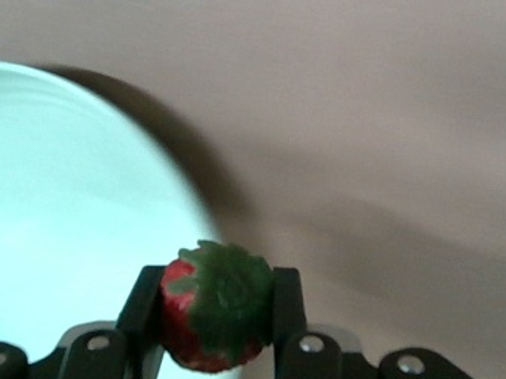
Tell me which of the red strawberry at (215, 309) and the mint-green plate at (0, 218) is more distant from the lens.
My answer is the mint-green plate.

Would you mind estimating how wide the red strawberry at (215, 309) is? Use cm.
I'd put it at 2.7 centimetres.

